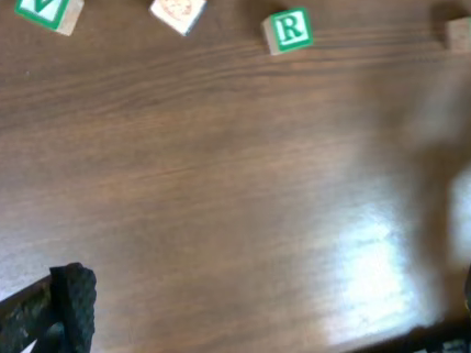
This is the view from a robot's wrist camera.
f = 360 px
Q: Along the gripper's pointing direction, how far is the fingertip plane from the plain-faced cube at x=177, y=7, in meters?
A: ~0.215 m
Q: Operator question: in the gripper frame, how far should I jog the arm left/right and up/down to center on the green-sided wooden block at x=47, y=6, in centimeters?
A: 15.6 cm left; 5.7 cm up
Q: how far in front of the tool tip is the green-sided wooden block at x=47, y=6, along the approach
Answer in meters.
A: ~0.198 m
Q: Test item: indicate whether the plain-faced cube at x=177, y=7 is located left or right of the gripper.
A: left
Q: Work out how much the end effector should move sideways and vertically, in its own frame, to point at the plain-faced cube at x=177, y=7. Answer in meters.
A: 0.068 m left; 0.055 m up
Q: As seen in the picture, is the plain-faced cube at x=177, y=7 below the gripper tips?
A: no
